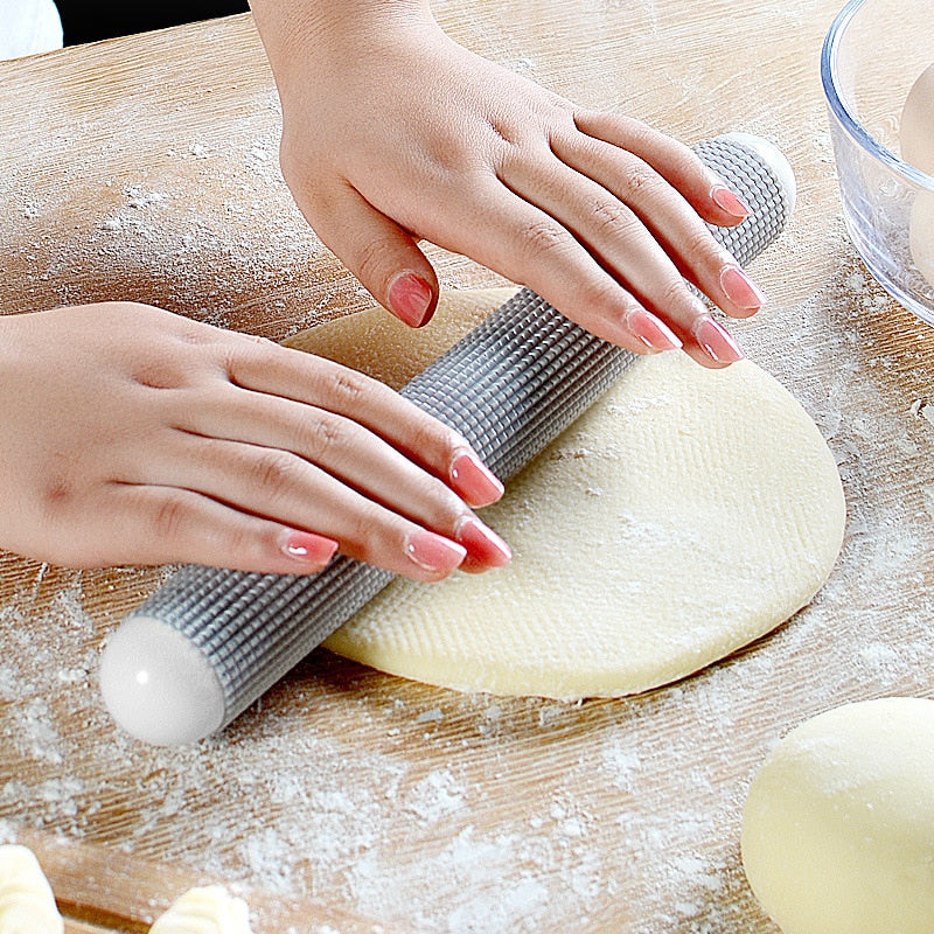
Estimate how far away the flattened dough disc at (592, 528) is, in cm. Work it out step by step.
Endpoints: (288, 344), (831, 573)
Actual span ~ 15.2 cm
Apparent span = sqrt((831 - 288)**2 + (573 - 344)**2) = 589 px
Focal length ~ 2760 px
Distance from the camera = focal length * actual span / apparent span = 2760 * 15.2 / 589 = 71.2 cm
